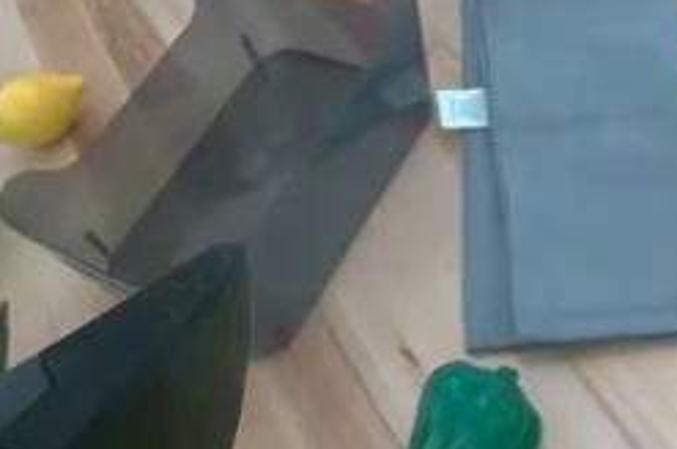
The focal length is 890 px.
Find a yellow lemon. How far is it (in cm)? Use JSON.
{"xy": [34, 116], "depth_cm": 51.9}
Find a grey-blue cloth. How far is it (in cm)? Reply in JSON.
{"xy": [598, 198], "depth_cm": 41.1}
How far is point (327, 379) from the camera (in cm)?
40.2
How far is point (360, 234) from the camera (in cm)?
44.6
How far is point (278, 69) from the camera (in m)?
0.533
